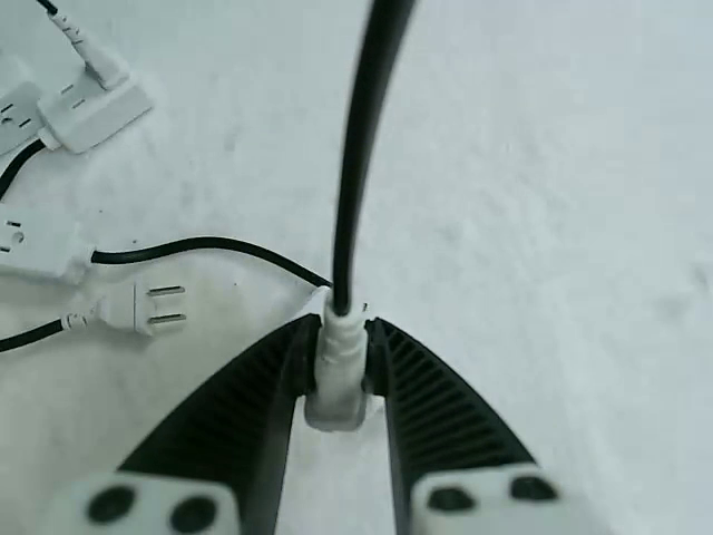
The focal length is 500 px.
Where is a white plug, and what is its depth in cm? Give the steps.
Location: (132, 307)
Edge pixels: (122, 330), (126, 282)
Size in pixels = sqrt((126 - 122)**2 + (330 - 282)**2) = 48 px
Actual size ~ 2.2 cm
Depth = focal length * actual size / size in pixels = 500 * 2.2 / 48 = 22.9 cm
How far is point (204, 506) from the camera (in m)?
0.072
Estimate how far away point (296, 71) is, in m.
0.258
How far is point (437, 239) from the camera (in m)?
0.223
